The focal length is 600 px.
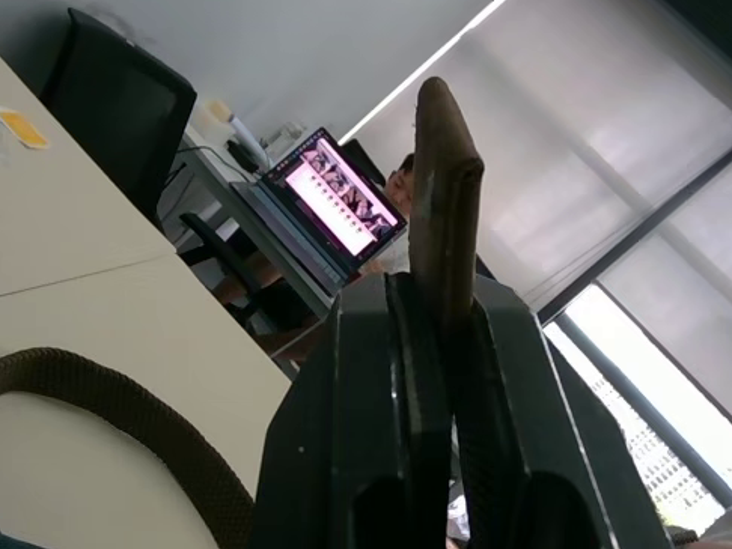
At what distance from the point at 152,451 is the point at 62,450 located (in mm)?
59

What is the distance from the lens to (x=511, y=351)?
0.219 ft

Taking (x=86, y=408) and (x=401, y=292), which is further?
(x=86, y=408)

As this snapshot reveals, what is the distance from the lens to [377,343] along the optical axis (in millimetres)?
70

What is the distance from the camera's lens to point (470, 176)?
0.215ft

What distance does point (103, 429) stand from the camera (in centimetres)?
36.3

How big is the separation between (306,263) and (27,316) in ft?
2.434

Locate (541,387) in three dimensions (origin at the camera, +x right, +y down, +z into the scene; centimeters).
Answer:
(1.9, 1.2, 6.3)

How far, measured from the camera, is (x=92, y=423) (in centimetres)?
36.1

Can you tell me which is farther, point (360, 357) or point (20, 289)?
point (20, 289)

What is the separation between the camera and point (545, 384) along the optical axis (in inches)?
2.52

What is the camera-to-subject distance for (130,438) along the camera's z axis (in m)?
0.375

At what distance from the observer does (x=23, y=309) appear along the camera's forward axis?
1.318 ft

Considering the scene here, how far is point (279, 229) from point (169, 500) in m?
0.822

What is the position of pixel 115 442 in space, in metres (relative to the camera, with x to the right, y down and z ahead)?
(-0.149, 0.100, 0.362)

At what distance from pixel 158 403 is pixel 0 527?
0.122m

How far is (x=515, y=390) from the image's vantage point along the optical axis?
0.062 m

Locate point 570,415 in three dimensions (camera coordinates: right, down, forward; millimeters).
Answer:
(21, 15, 61)

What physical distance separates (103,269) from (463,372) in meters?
0.519
